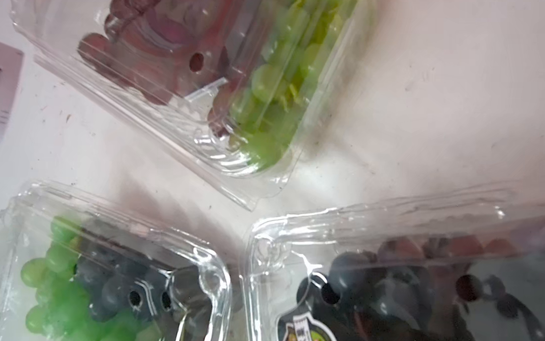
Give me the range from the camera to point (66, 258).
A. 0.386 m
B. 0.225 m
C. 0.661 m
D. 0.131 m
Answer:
B
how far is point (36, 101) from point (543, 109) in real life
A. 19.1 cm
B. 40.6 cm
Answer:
B
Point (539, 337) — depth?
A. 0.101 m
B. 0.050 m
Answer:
A
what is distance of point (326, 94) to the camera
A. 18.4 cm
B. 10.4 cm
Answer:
A
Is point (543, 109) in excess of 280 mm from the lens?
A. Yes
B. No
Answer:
B
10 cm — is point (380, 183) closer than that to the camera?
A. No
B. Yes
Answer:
A
